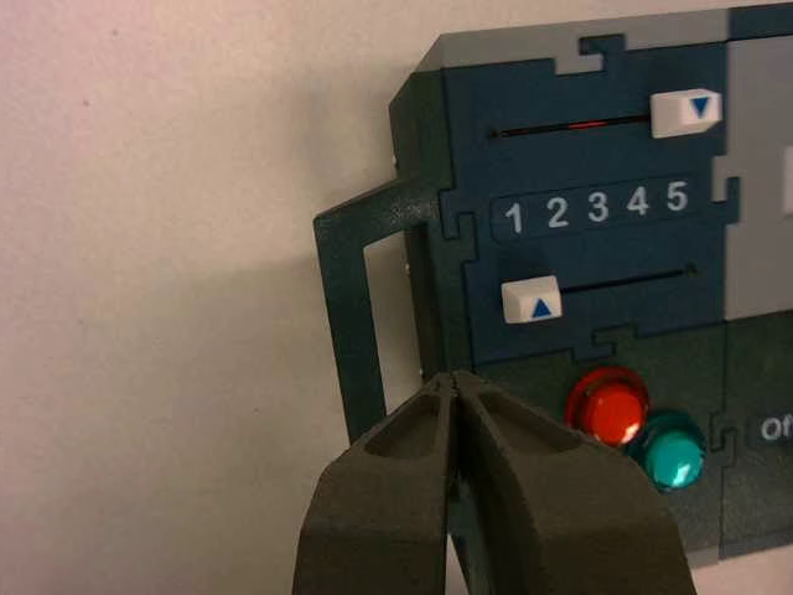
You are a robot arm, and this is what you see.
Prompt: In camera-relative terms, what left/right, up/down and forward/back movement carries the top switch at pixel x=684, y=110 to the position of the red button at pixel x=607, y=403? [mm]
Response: left 17 mm, down 100 mm, forward 24 mm

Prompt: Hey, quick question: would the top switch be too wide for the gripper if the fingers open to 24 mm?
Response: no

